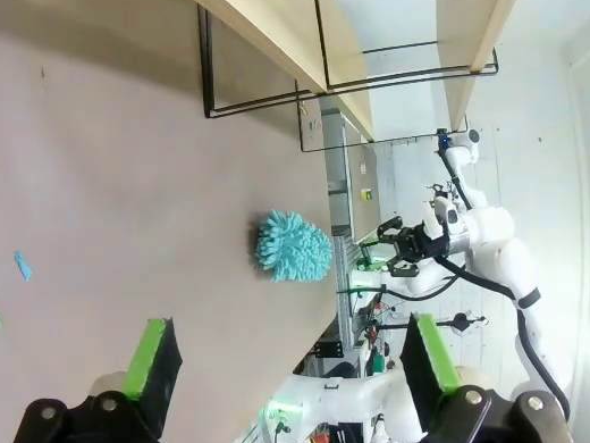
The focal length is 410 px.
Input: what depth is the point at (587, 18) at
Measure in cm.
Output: About 216.7 cm
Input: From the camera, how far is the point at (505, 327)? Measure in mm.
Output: About 2860 mm
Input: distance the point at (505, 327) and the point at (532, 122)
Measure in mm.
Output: About 1606 mm
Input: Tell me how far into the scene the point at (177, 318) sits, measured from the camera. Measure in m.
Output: About 0.418 m
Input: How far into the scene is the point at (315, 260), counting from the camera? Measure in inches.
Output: About 28.6 in
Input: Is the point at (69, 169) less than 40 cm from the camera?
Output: Yes
